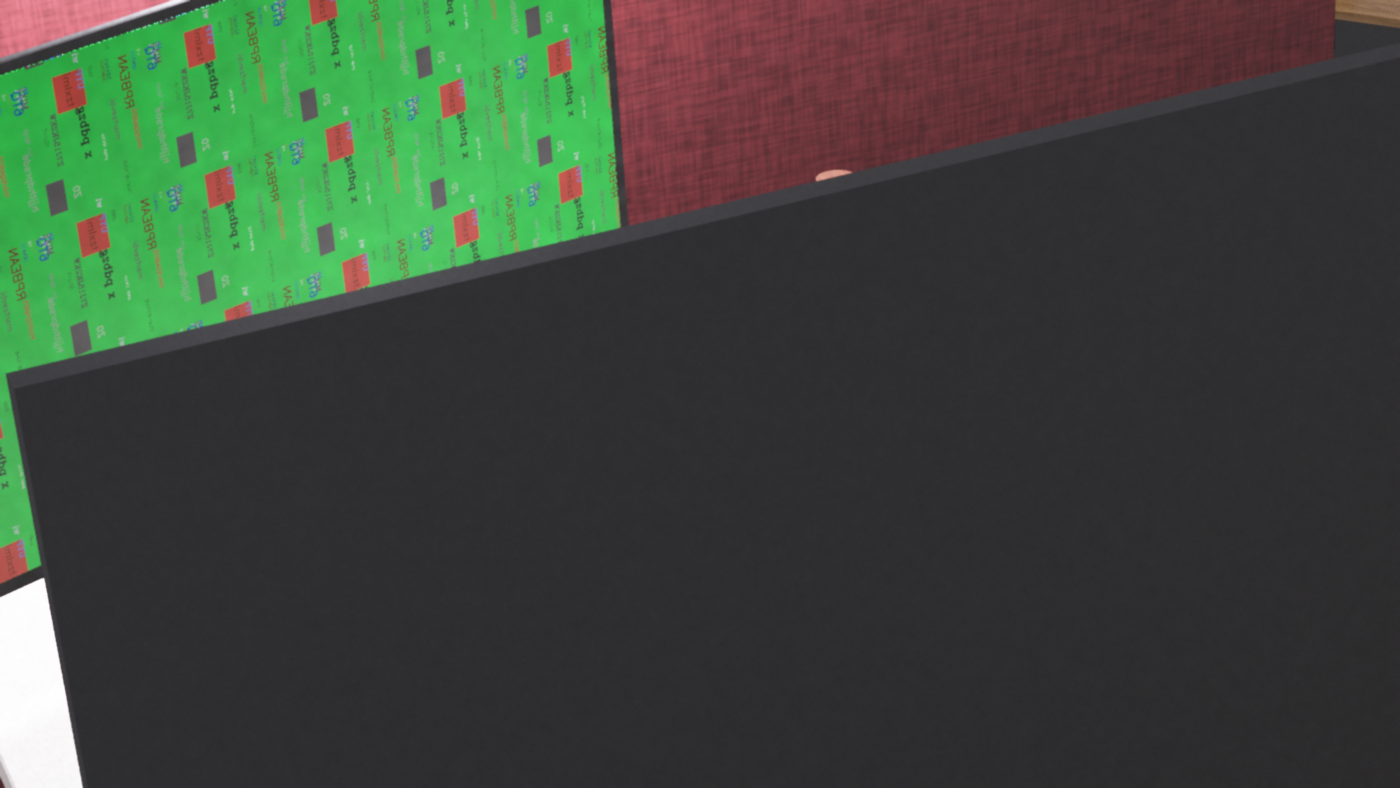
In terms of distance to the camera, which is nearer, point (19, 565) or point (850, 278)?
point (850, 278)

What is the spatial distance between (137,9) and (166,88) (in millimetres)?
492

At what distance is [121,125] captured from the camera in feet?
6.869

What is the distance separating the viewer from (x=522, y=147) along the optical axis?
236.0 cm

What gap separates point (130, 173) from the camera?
2.111 m

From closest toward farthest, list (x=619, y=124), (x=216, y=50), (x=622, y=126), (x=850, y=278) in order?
(x=850, y=278) < (x=216, y=50) < (x=619, y=124) < (x=622, y=126)

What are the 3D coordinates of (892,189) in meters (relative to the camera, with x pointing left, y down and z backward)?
(-0.109, -0.116, -1.707)

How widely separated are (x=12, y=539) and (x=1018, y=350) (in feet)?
2.525

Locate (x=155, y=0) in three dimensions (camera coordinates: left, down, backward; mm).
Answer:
(466, -336, -2580)

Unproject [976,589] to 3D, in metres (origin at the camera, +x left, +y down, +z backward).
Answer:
(-0.170, 0.120, -1.851)

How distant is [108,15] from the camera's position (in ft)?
8.426

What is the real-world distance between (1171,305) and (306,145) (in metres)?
0.703

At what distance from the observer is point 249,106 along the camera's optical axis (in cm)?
216.5

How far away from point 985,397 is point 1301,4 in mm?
1427

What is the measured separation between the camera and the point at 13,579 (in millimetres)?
2147

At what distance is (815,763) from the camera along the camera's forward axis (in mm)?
1854

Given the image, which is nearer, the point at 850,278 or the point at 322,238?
the point at 850,278

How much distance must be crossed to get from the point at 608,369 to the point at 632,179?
1.184 meters

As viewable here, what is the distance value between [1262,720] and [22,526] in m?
0.873

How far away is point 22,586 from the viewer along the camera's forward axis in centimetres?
215.5

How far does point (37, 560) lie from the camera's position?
215.6cm

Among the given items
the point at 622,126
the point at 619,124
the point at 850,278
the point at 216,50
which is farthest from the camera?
the point at 622,126
